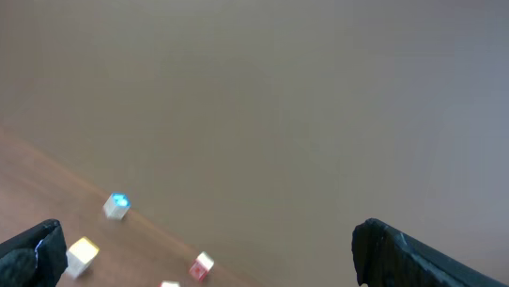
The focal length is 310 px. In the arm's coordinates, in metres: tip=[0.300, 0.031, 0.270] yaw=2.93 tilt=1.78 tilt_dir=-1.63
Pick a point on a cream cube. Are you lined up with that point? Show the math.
Cream cube: at (81, 253)
Going straight down, the gripper lands: below the picture
Offset right in the picture: about -0.031 m
Offset up in the picture: about 0.272 m
Picture right, in the arm's axes = (cos(yaw), sin(yaw)) = (cos(2.93), sin(2.93)) = (-0.978, 0.210)
Picture up, in the arm's axes = (-sin(yaw), cos(yaw)) = (-0.210, -0.978)
Move = offset right * picture right + offset up * picture up = -0.031 * (-0.978, 0.210) + 0.272 * (-0.210, -0.978) = (-0.027, -0.273) m
Goal = tip + move = (0.300, 0.031) + (-0.027, -0.273) = (0.273, -0.242) m
Distance to move = sqrt((-0.027)^2 + (-0.273)^2) = 0.274 m
Lined up (within 0.02 m)? 0.274 >= 0.02, so no
